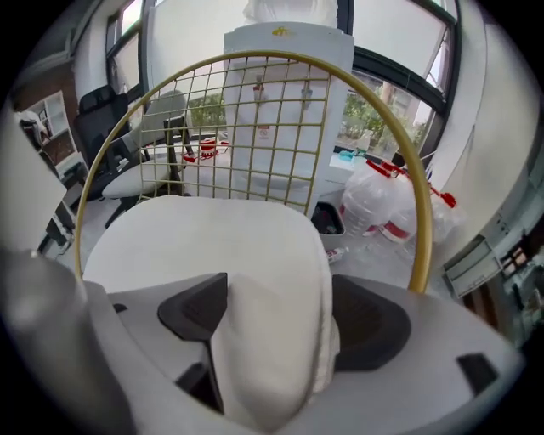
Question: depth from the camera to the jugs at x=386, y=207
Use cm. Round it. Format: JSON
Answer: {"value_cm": 45}

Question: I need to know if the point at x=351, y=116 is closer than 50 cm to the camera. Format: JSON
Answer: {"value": false}

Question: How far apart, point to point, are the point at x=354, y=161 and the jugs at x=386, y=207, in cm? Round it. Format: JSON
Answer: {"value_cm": 34}

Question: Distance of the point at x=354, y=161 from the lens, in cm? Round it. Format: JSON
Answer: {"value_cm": 64}

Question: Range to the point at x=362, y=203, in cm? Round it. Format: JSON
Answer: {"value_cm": 52}

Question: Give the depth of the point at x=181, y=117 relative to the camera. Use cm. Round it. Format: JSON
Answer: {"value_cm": 36}

